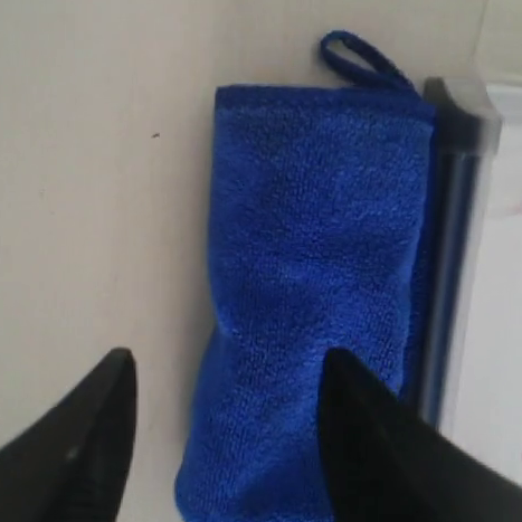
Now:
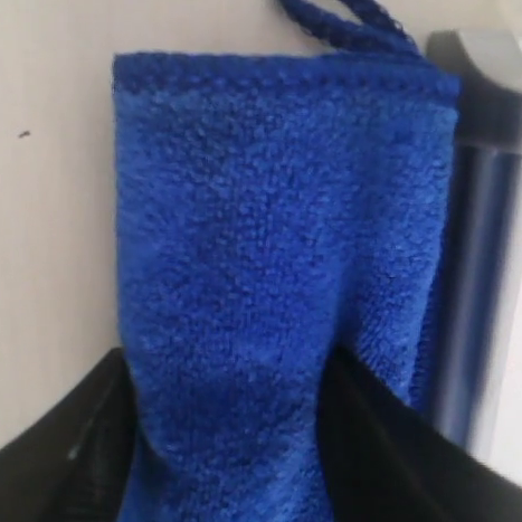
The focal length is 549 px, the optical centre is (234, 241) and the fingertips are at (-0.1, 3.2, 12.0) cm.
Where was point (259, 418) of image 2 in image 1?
[292, 319]
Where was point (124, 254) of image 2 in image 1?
[214, 206]
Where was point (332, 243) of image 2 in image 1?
[347, 202]
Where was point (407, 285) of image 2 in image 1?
[403, 236]
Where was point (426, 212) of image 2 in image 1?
[410, 187]
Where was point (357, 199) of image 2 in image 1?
[362, 175]
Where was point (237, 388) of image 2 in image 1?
[279, 296]
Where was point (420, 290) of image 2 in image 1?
[412, 240]
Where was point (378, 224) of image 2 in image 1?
[378, 192]
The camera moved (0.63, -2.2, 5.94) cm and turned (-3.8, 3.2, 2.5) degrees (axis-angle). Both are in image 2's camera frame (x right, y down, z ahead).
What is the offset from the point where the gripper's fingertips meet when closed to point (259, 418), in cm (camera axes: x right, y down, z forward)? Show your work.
Same point in image 1: (292, 319)
Lens distortion: small
With the camera's turn undone = (292, 319) rotated by (3.8, -3.2, -2.5) degrees = (263, 280)
Shift in y = 280 - 418 = -138 px
Pixels from centre = 280 - 241 = 39 px
Depth = (focal length · move down - pixels from centre · move ahead) / shift = (549 · (-2.2) - 39 · 5.94) / (-138) = (-1207.8 - 231.66) / (-138) = -1439.46 / (-138) = 10.4 cm
Right of the camera = (x - centre x) · depth / focal length = (259 - 234) · 10.4 / 549 = 0.5 cm
Down from the camera = (y - centre y) · depth / focal length = (418 - 241) · 10.4 / 549 = 3.4 cm
Offset = (right, down, depth) - fingertips = (0.5, 3.4, 10.4) - (-0.1, 3.2, 12.0) = (0.6, 0.2, -1.6) cm
Would the fingertips close on that exact spot? yes
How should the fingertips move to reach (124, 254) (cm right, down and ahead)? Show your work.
Same point in image 1: (214, 206)
Lens distortion: small
With the camera's turn undone = (214, 206) rotated by (3.8, -3.2, -2.5) degrees = (181, 171)
Shift in y = 171 - 254 = -83 px
Pixels from centre = 171 - 241 = -70 px
Depth = (focal length · move down - pixels from centre · move ahead) / shift = (549 · (-2.2) - (-70) · 5.94) / (-83) = (-1207.8 - (-415.8)) / (-83) = -792 / (-83) = 9.5 cm
Right of the camera = (x - centre x) · depth / focal length = (124 - 234) · 9.5 / 549 = -1.9 cm
Down from the camera = (y - centre y) · depth / focal length = (254 - 241) · 9.5 / 549 = 0.2 cm
Offset = (right, down, depth) - fingertips = (-1.9, 0.2, 9.5) - (-0.1, 3.2, 12.0) = (-1.8, -3.0, -2.5) cm
Would the fingertips close on that exact spot? no
